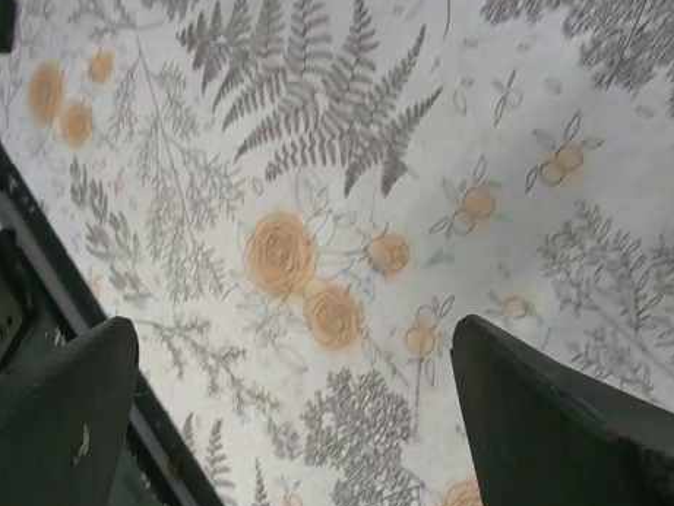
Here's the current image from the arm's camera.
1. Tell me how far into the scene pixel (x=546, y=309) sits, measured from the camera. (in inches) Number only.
9.4
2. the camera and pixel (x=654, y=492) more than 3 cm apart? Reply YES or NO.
YES
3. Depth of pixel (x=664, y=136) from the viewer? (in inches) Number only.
8.7
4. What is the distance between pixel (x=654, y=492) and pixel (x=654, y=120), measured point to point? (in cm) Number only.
18.5
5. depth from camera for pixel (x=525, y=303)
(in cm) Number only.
24.3
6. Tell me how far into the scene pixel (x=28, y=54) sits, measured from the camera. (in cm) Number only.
40.9
